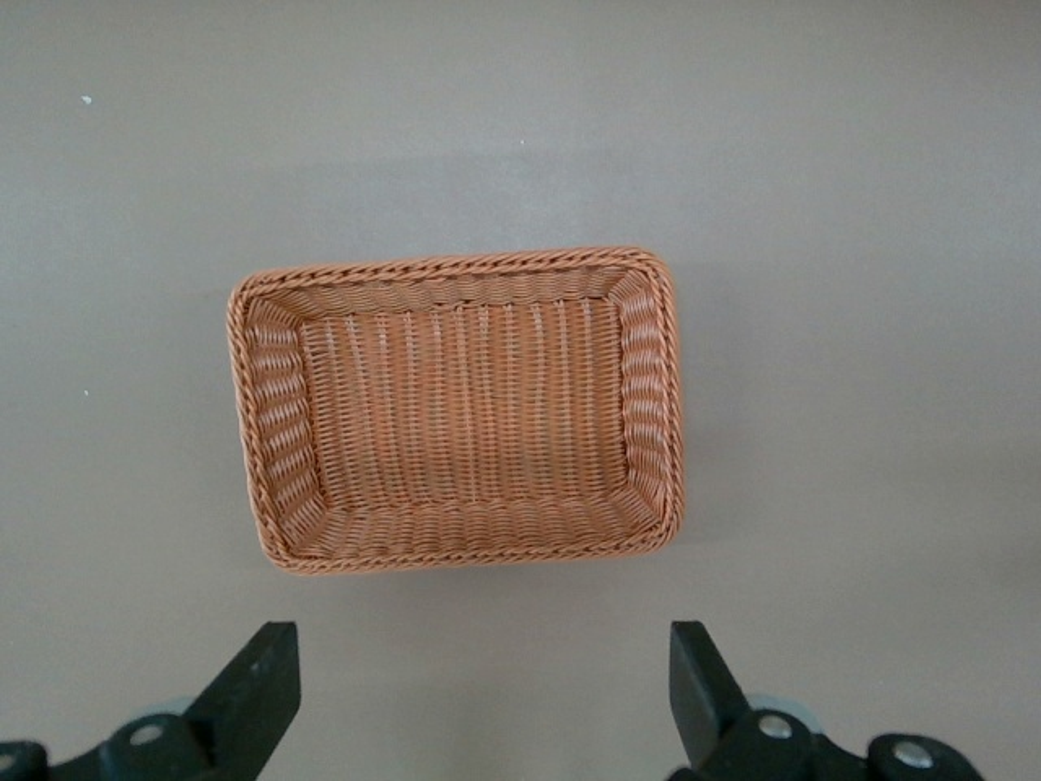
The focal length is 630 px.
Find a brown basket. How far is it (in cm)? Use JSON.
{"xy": [446, 410], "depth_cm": 54.7}
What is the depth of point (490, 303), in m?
0.532
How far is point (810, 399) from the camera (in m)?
0.555
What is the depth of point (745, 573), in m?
0.578
